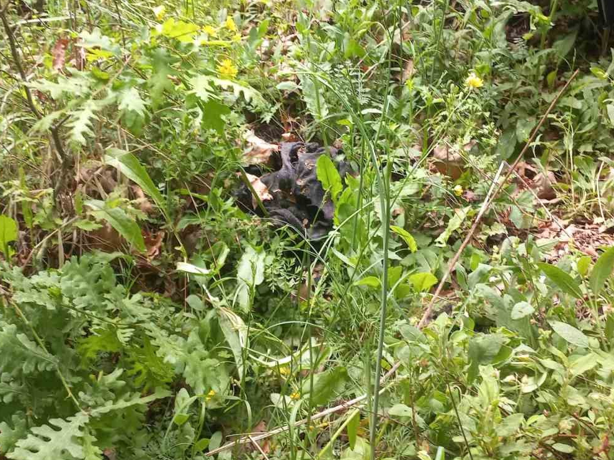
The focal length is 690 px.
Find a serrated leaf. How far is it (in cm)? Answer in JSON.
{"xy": [47, 459], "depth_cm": 74.1}
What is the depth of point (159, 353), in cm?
87.5
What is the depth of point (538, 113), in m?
1.37
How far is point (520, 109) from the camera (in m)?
1.38
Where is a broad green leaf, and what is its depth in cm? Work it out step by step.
Position in the image: (234, 336)
Edges: (226, 307), (243, 375)
Span in the image = sqrt((243 - 226)**2 + (375 - 307)**2) = 70 px
Actual span ~ 10.0 cm
Depth = focal length * actual span / span in the image = 690 * 10.0 / 70 = 98.6 cm
